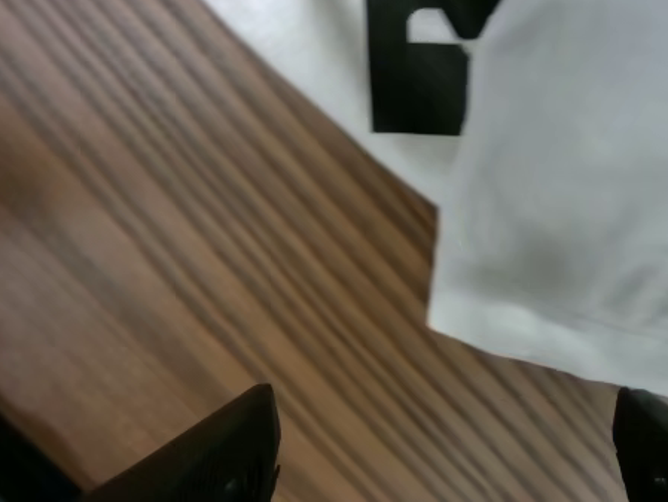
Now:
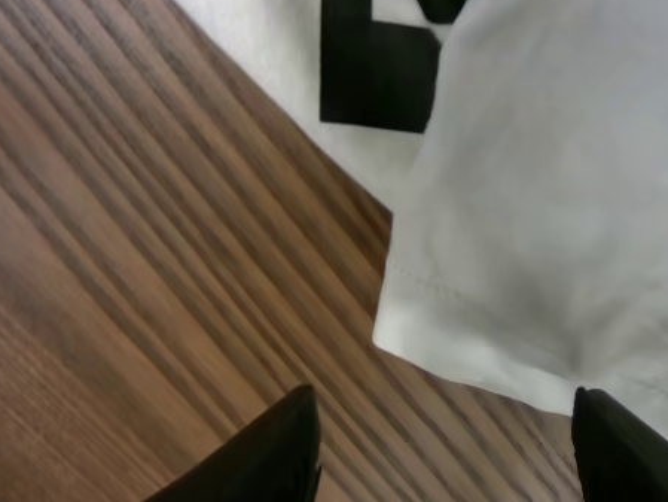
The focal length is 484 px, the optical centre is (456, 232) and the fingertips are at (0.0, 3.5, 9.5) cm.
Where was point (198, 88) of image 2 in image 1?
[266, 115]
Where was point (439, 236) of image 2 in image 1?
[480, 223]
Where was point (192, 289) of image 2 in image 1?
[267, 290]
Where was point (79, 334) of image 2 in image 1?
[174, 337]
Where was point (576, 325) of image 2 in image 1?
[608, 294]
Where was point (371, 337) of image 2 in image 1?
[425, 321]
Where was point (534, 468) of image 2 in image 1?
[583, 438]
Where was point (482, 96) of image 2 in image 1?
[509, 97]
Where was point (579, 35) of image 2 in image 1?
[590, 35]
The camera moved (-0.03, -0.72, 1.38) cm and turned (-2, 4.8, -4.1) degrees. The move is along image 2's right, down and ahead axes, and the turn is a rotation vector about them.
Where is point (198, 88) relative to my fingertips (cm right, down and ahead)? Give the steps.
In image 1: (266, 115)
Lens distortion: small
Corrected for the turn = (266, 115) rotated by (2, -4.8, 4.1) degrees = (225, 77)
Disparity in x = 225 − 198 = 27 px
Pixels from centre = 225 − 456 = -231 px
Depth = (focal length × move right − pixels from centre × move ahead) / disparity = (484 × (-0.03) − (-231) × 1.38) / 27 = (-14.52 − (-318.78)) / 27 = 304.26 / 27 = 11.3 cm
Right of the camera = (x − centre x) × depth / focal length = (198 − 456) × 11.3 / 484 = -6.0 cm
Down from the camera = (y − centre y) × depth / focal length = (88 − 232) × 11.3 / 484 = -3.4 cm
Offset = (right, down, depth) − fingertips = (-6.0, -3.4, 11.3) − (0.0, 3.5, 9.5) = (-6.0, -6.9, 1.8) cm
Between the fingers? no
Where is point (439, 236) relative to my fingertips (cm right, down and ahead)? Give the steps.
In image 1: (480, 223)
Lens distortion: small
Corrected for the turn = (480, 223) rotated by (2, -4.8, 4.1) degrees = (441, 206)
Disparity in y = 206 − 236 = -30 px
Pixels from centre = 206 − 232 = -26 px
Depth = (focal length × move down − pixels from centre × move ahead) / disparity = (484 × (-0.72) − (-26) × 1.38) / (-30) = (-348.48 − (-35.88)) / (-30) = -312.6 / (-30) = 10.4 cm
Right of the camera = (x − centre x) × depth / focal length = (439 − 456) × 10.4 / 484 = -0.4 cm
Down from the camera = (y − centre y) × depth / focal length = (236 − 232) × 10.4 / 484 = 0.1 cm
Offset = (right, down, depth) − fingertips = (-0.4, 0.1, 10.4) − (0.0, 3.5, 9.5) = (-0.4, -3.4, 0.9) cm
Between the fingers? no
